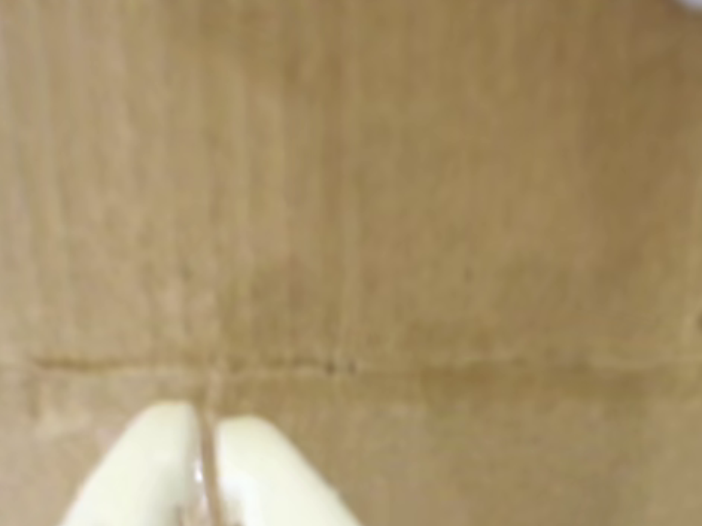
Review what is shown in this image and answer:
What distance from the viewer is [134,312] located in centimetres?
13.7

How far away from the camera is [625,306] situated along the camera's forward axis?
5.38 inches

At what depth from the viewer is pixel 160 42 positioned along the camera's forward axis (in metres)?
0.125

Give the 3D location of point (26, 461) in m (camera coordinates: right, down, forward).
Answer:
(-0.036, 0.022, 0.143)

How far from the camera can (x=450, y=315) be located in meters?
0.137

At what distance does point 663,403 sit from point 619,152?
0.101ft

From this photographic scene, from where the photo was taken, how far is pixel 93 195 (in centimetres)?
13.1

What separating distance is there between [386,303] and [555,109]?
0.027m

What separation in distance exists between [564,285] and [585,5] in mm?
30

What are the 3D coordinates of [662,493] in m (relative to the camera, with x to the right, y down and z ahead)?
(0.036, 0.027, 0.148)

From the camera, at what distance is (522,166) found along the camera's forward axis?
0.425ft

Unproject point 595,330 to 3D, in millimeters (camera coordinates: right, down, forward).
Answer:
(26, 7, 138)

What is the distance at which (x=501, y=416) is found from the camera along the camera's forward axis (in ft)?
0.470

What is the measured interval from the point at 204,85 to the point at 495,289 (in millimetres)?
37

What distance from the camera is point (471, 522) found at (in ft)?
0.484

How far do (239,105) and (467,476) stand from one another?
5.0 cm

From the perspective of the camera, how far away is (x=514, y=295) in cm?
13.6

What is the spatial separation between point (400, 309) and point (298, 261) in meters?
0.012
